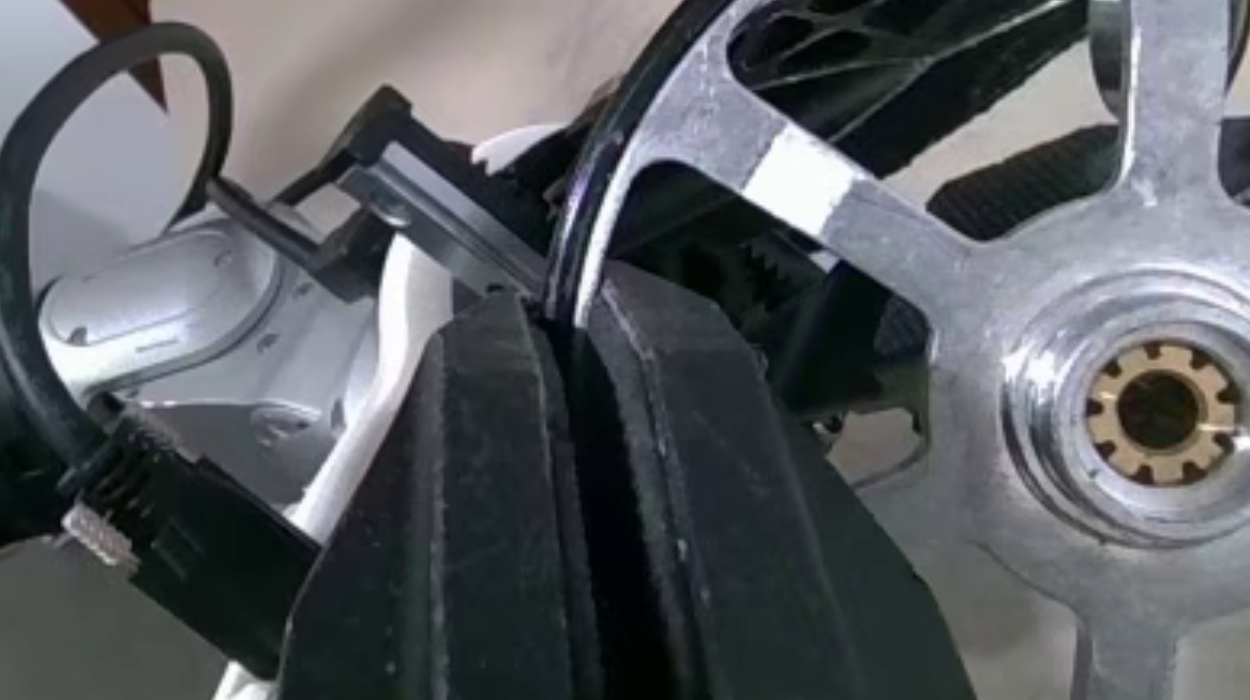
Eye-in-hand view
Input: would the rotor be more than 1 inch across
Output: no
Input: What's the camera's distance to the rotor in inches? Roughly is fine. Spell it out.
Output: four inches
